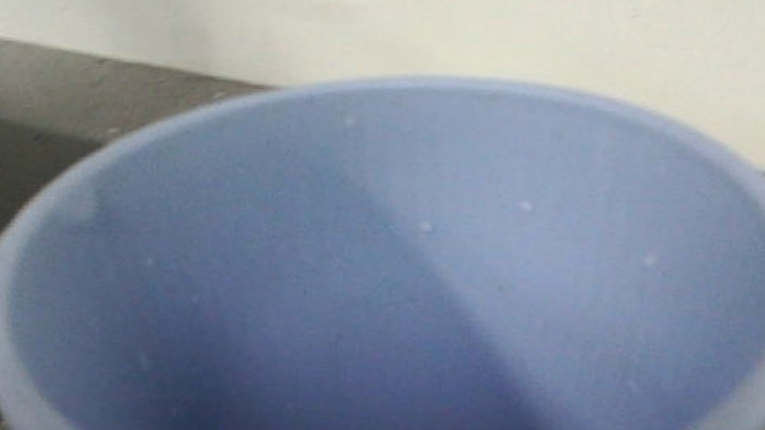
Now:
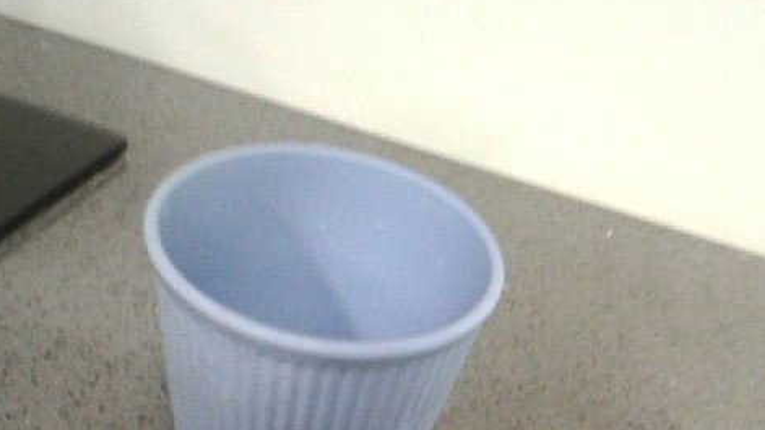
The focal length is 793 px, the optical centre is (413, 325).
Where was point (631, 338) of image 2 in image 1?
out of view
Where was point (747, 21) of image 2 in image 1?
out of view
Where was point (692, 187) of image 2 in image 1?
out of view
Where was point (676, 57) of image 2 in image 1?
out of view
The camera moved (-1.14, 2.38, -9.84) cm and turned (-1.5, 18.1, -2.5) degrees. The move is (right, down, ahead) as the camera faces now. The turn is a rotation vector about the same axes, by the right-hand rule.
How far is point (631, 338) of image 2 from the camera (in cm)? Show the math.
Match in image 1: out of view, so can't triangulate
Depth ≈ 37.3 cm
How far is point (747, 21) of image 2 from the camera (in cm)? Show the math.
Match in image 1: out of view, so can't triangulate
Depth ≈ 38.8 cm
